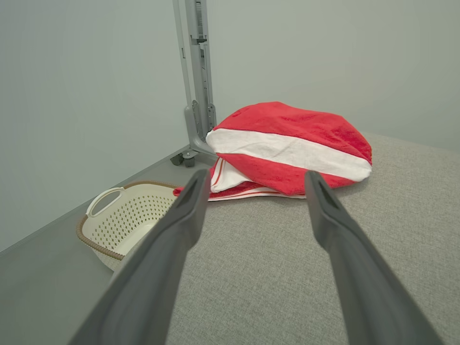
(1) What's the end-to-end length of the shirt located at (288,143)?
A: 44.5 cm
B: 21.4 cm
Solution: B
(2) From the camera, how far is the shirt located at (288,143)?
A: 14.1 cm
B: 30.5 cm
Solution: B
